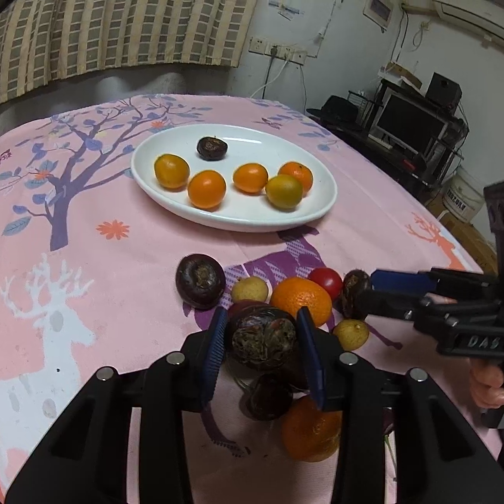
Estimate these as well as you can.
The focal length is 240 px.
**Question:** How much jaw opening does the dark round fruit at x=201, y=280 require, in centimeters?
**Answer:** My estimate is 3.7 cm.

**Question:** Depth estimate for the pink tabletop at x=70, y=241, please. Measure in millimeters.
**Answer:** Estimated at 170 mm.

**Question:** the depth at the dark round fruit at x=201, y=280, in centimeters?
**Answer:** Somewhere near 15.9 cm.

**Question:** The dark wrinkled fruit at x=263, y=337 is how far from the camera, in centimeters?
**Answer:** Estimated at 10.3 cm.

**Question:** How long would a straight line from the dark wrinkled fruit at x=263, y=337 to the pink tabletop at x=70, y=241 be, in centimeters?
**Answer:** Estimated: 19.7 cm.

